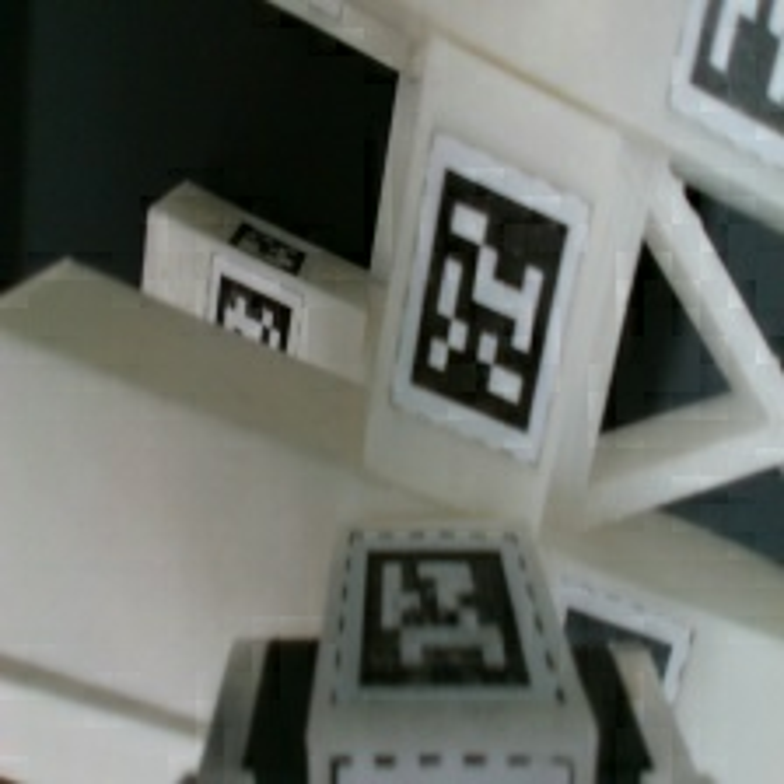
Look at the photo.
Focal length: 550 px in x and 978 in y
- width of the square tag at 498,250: 1 inch
